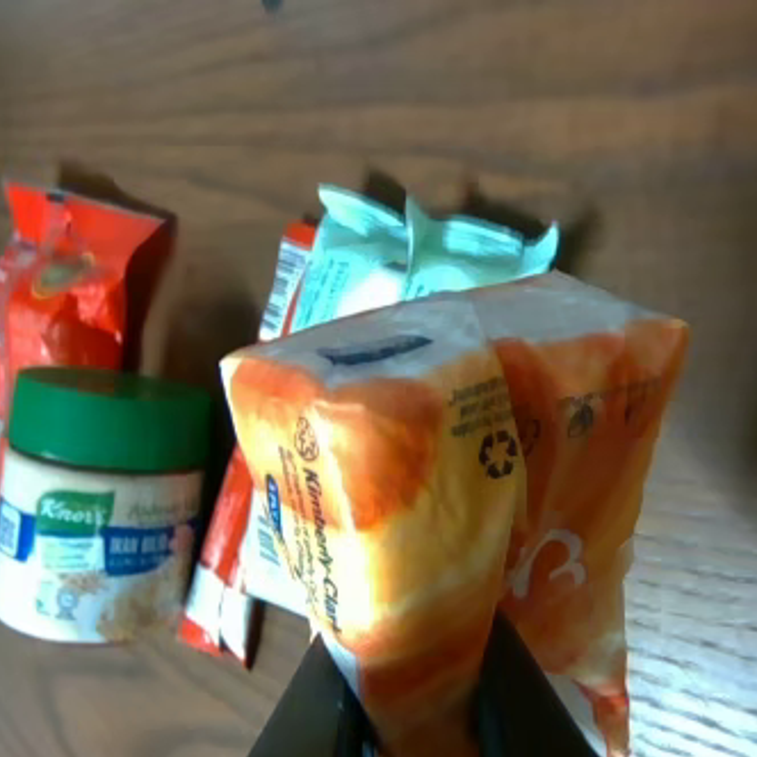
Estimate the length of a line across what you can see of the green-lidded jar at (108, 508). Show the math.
True span ~ 6.2 cm
Opposite edges: (1, 494), (197, 521)
Span in the image = sqrt((197 - 1)**2 + (521 - 494)**2) = 198 px
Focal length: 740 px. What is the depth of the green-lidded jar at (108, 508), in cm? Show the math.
Depth = focal length * true span / span in the image = 740 * 6.2 / 198 = 23.2 cm
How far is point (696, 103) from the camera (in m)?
0.166
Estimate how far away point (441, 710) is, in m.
0.070
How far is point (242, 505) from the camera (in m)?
0.246
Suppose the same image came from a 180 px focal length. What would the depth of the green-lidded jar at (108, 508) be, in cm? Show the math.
Depth = focal length * true span / span in the image = 180 * 6.2 / 198 = 5.6 cm
